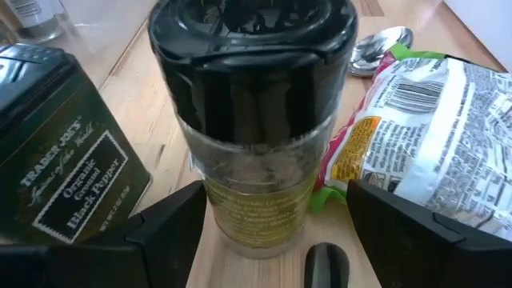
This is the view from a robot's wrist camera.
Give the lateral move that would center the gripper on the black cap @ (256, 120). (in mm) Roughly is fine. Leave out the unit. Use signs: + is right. -10
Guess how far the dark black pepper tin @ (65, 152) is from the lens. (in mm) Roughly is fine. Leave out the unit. 90
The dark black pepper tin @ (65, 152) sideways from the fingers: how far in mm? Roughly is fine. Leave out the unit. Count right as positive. -78
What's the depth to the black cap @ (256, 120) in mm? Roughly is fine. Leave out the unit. 54
